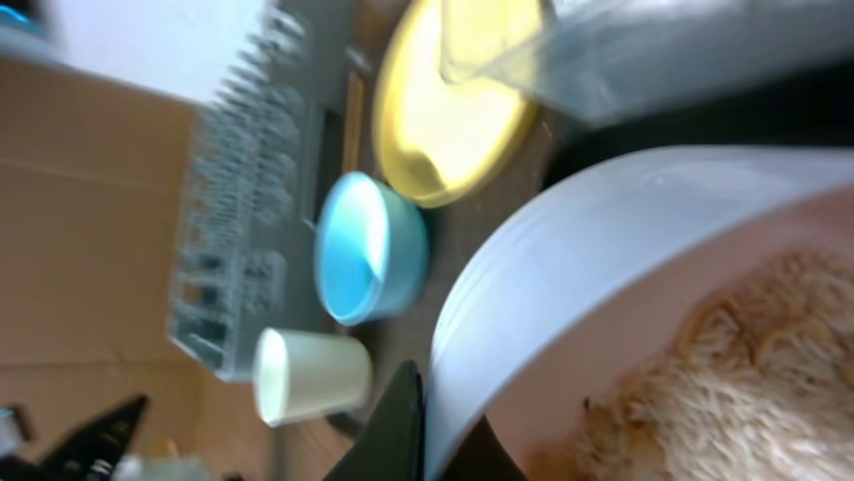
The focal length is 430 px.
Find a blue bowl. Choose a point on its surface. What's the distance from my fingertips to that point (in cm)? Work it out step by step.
Where the fingertips would meet: pixel (422, 397), depth ≈ 9.5 cm
Blue bowl: pixel (392, 262), depth ≈ 31.1 cm
Ahead = object depth − fingertip depth = 31.1 − 9.5 = 21.6 cm
Right of the fingertips ≈ -2.1 cm
Down from the fingertips ≈ -1.8 cm
Total distance = √(ahead² + right² + down²) = √(21.6² + (-2.1)² + (-1.8)²) = 21.8 cm
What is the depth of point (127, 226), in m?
0.923
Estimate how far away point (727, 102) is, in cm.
17.8
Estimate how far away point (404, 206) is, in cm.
33.2
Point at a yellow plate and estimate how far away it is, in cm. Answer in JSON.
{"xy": [449, 127], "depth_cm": 33.3}
